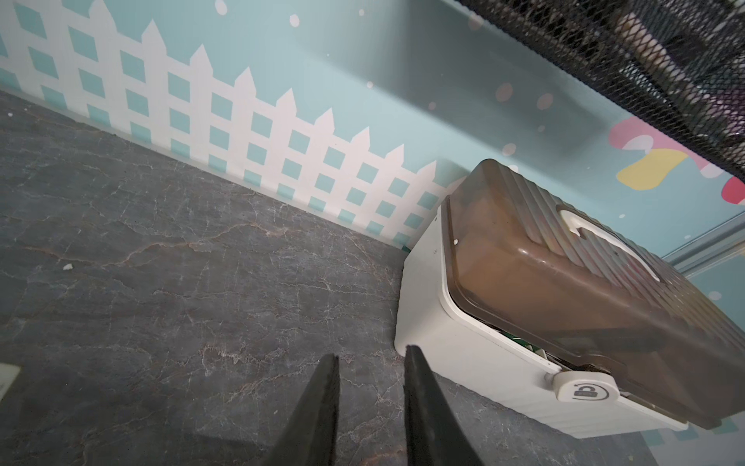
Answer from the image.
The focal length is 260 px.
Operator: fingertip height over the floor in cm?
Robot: 22.0 centimeters
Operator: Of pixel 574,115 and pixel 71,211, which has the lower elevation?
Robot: pixel 71,211
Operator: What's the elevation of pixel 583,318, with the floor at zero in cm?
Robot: 19.0 centimeters
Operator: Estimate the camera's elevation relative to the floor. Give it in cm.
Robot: 31.1 centimeters
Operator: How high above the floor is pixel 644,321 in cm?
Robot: 21.4 centimeters
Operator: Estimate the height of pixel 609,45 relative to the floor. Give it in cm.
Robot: 34.3 centimeters
